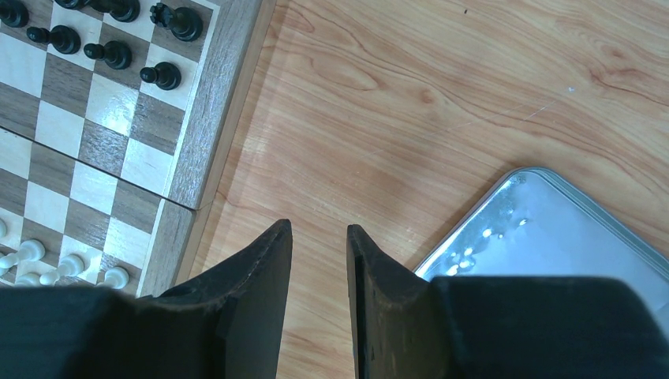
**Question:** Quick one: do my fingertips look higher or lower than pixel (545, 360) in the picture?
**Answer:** higher

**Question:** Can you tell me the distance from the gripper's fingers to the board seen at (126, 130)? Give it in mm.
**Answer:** 146 millimeters

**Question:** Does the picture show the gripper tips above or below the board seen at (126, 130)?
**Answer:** below

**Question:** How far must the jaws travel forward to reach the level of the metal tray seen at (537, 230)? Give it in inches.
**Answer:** 1.5 inches

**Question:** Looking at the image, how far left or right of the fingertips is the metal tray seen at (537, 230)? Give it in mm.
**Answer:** right by 140 millimeters

